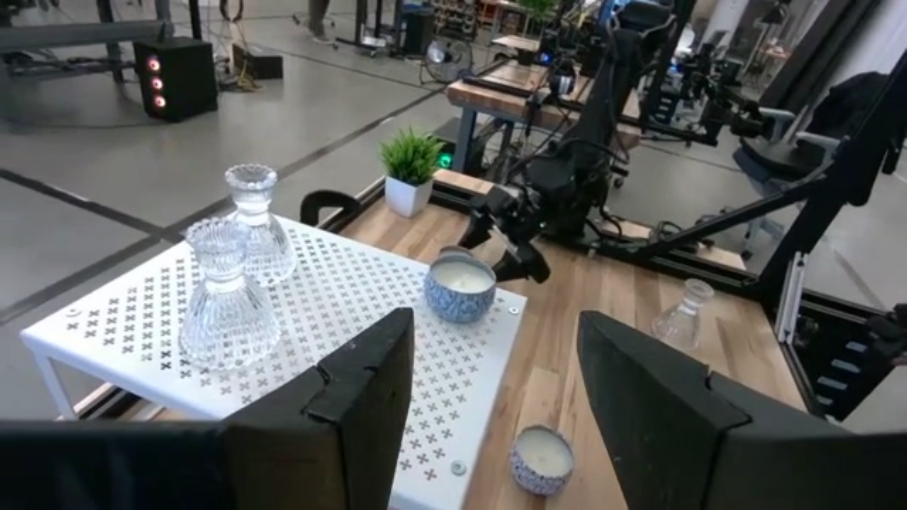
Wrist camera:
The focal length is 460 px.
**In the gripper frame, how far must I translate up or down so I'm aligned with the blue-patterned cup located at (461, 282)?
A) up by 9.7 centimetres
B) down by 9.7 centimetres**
B)

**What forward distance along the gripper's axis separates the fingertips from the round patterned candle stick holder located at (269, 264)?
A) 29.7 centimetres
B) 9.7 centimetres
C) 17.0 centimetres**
A)

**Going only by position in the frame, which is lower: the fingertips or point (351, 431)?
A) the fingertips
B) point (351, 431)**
B)

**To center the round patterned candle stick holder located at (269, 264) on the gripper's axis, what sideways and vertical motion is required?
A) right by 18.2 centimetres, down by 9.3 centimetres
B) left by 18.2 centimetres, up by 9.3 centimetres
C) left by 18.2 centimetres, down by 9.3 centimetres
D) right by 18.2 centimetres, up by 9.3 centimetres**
C)

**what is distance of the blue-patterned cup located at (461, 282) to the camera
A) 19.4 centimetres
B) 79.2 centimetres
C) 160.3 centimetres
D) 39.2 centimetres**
D)

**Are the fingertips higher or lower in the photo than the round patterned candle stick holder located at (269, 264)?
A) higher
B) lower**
B)

